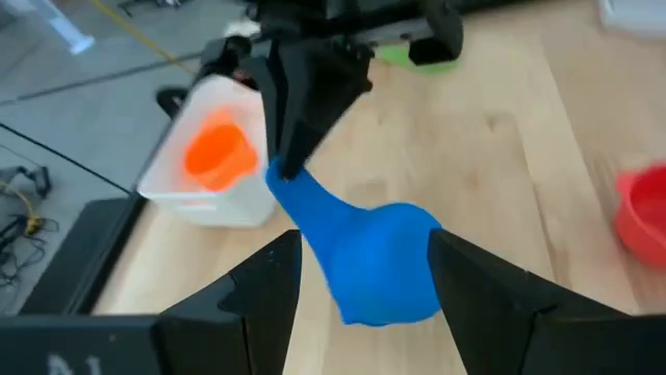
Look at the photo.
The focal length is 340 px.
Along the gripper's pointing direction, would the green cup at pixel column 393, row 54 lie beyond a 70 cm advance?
nope

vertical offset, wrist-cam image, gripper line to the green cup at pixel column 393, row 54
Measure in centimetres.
7.5 up

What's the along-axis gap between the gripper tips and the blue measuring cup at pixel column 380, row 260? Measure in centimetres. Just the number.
7.3

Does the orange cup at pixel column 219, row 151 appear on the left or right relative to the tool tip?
left

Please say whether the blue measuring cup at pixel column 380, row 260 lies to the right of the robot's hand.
yep

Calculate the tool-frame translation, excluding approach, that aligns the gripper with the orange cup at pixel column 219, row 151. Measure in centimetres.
16.2 left and 4.5 down

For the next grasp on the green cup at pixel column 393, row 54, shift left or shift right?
right

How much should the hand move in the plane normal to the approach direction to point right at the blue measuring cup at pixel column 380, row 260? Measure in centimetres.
1.5 right and 4.9 down

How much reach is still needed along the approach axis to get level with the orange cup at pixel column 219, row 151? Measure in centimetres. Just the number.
32.9

